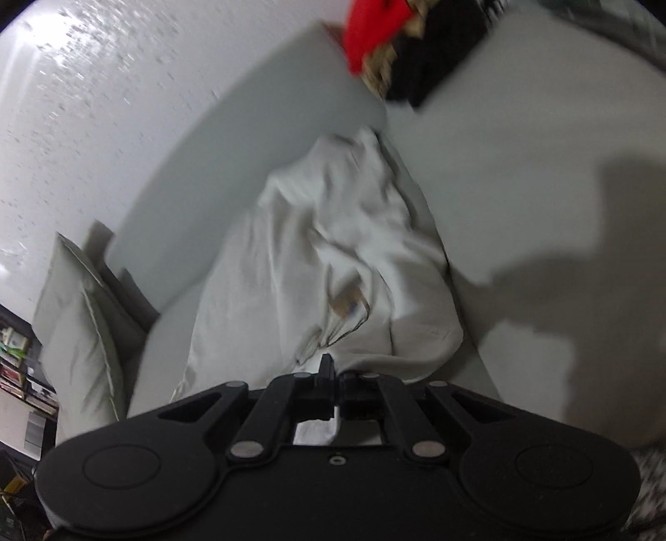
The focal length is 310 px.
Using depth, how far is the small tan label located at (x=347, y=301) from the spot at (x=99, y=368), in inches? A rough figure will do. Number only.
29
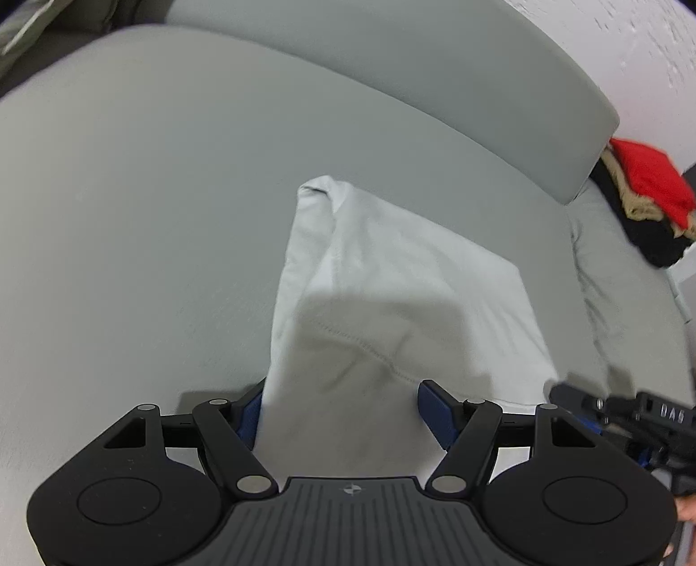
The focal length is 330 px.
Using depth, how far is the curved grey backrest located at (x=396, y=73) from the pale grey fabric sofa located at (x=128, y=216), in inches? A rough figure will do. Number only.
16
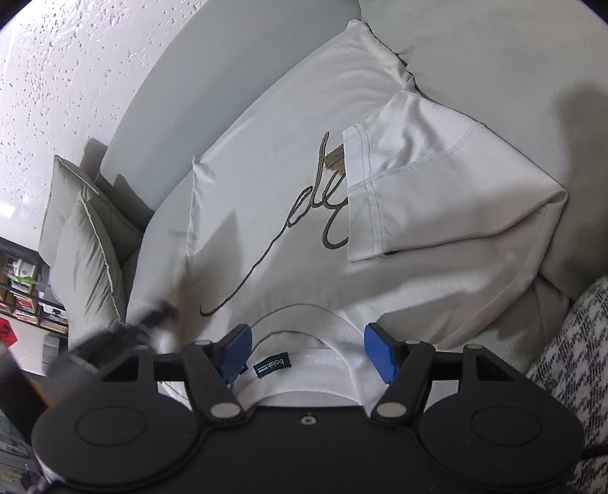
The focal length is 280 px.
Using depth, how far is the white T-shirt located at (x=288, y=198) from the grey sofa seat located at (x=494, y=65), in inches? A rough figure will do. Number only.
9
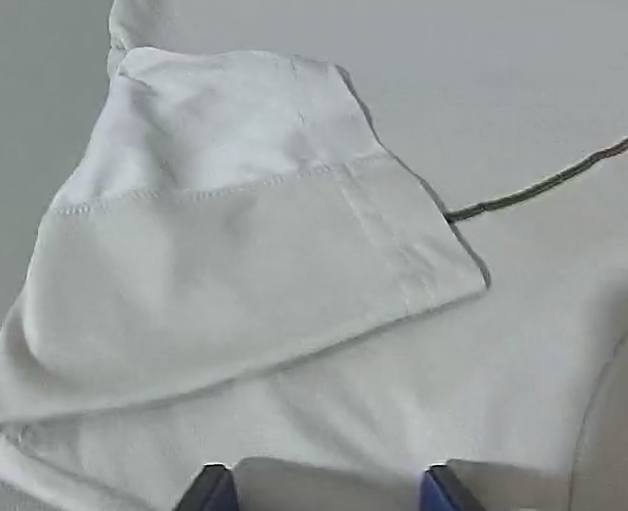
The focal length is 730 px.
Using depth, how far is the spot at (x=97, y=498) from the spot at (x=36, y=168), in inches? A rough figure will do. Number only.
6
